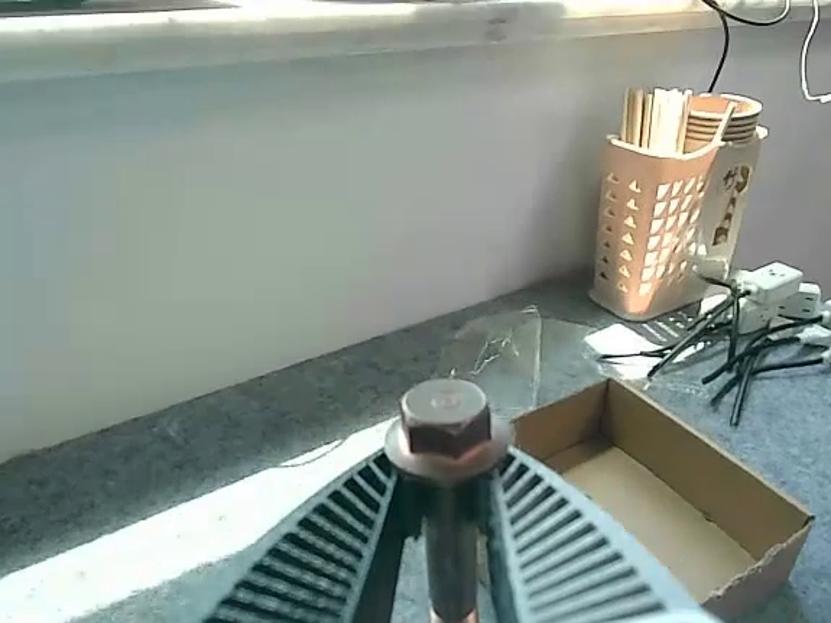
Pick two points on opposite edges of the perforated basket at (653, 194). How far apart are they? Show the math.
Real size ~ 9.1 cm
Opposite edges: (598, 220), (699, 230)
Size in pixels = sqrt((699 - 598)**2 + (230 - 220)**2) = 101 px
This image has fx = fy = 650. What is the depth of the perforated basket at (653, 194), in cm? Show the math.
Distance = focal length * real size / size in pixels = 650 * 9.1 / 101 = 58.6 cm
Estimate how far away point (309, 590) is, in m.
0.090
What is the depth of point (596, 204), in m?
0.688
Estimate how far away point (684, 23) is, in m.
0.603
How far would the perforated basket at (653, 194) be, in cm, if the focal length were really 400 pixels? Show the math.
Distance = focal length * real size / size in pixels = 400 * 9.1 / 101 = 36.0 cm
